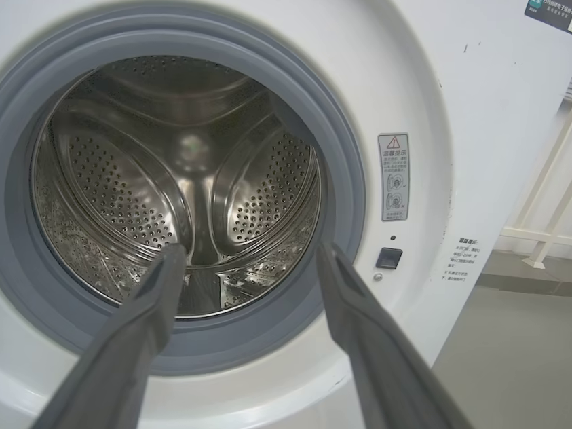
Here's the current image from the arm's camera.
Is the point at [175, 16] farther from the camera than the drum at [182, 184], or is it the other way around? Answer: the drum at [182, 184]
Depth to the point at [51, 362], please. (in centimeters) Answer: Its depth is about 29.7 cm.
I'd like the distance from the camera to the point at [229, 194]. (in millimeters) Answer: The camera is 635 mm from the point at [229, 194].
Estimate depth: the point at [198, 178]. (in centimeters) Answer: Around 61.9 cm.
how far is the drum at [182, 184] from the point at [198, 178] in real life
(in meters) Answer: They're about 0.034 m apart.
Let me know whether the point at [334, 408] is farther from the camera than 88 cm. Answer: no
